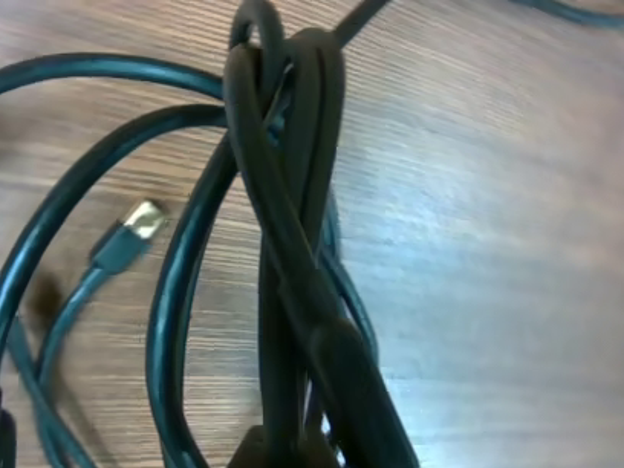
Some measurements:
The estimated depth of the small plug at (123,245) from the camera is nineteen centimetres.
Lengthwise, the small plug at (123,245) comes in at around three centimetres.
